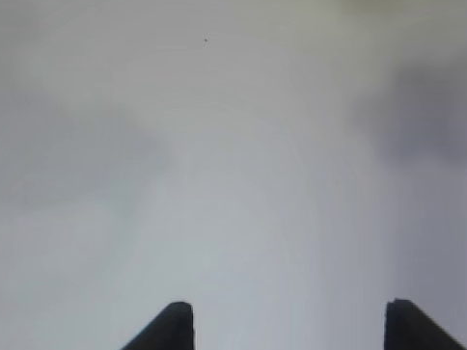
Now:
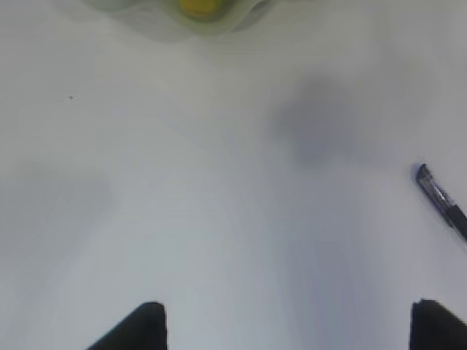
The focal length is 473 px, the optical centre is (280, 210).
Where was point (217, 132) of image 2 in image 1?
[344, 90]
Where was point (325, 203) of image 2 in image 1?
[445, 180]
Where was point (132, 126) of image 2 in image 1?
[261, 74]
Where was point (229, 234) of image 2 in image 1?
[339, 196]
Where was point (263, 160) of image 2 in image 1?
[387, 125]
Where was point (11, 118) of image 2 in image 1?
[150, 52]
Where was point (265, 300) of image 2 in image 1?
[366, 268]
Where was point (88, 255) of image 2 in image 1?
[203, 194]
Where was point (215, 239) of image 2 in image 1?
[325, 199]
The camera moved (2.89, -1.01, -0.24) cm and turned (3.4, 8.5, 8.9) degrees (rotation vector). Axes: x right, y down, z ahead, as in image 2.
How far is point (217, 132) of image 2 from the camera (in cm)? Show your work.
Same point in image 1: (344, 90)
Lens distortion: small
Corrected for the turn = (344, 90) rotated by (-3.4, -8.5, -8.9) degrees = (257, 117)
Parallax in x = 257 − 217 = 40 px
Pixels from centre = 257 − 280 = -23 px
Depth = (focal length × move right − pixels from centre × move ahead) / parallax = (473 × 2.89 − (-23) × (-0.24)) / 40 = (1366.97 − 5.52) / 40 = 1361.45 / 40 = 34.0 cm
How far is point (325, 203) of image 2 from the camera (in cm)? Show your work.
Same point in image 1: (445, 180)
Lens distortion: small
Corrected for the turn = (445, 180) rotated by (-3.4, -8.5, -8.9) degrees = (365, 190)
Parallax in x = 365 − 325 = 40 px
Pixels from centre = 365 − 280 = 85 px
Depth = (focal length × move right − pixels from centre × move ahead) / parallax = (473 × 2.89 − 85 × (-0.24)) / 40 = (1366.97 − (-20.4)) / 40 = 1387.37 / 40 = 34.7 cm
